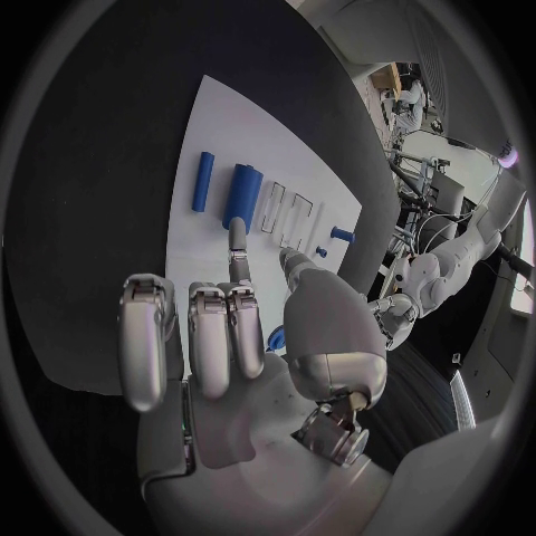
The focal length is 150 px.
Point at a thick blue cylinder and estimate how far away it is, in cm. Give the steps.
Position in the image: (245, 189)
Edge pixels: (229, 195), (256, 201)
Size in pixels = √((256 − 229)² + (201 − 195)²) = 28 px
Actual size ≈ 2.9 cm
Distance = focal length × actual size ÷ size in pixels = 150 × 2.9 ÷ 28 = 15.5 cm
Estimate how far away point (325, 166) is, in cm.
22.0
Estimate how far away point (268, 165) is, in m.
0.18
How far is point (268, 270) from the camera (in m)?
0.24
